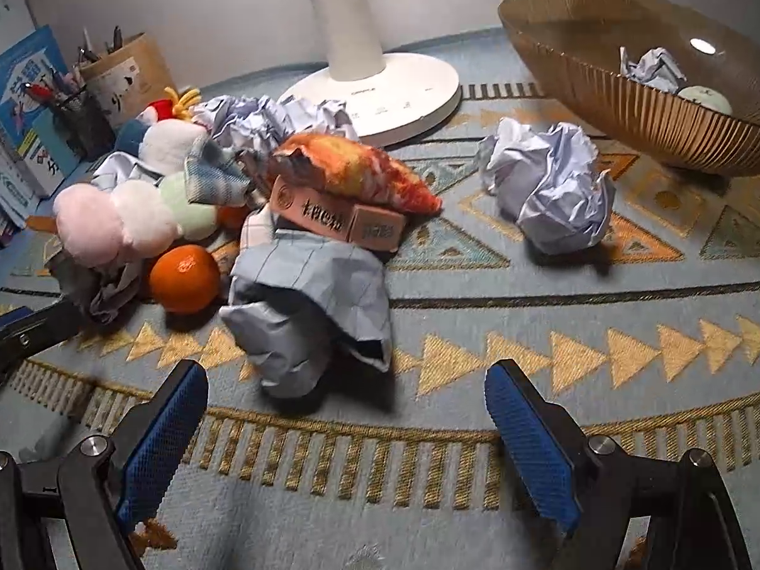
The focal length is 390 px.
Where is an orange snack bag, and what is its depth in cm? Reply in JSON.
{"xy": [357, 171], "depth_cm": 15.7}
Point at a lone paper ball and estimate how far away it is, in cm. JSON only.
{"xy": [553, 189], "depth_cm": 15.3}
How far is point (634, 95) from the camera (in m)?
0.133
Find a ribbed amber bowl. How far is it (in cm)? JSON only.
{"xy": [591, 89], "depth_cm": 15.7}
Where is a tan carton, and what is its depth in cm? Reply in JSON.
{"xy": [339, 218], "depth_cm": 17.0}
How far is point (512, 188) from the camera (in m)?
0.173
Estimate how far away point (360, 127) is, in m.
0.258
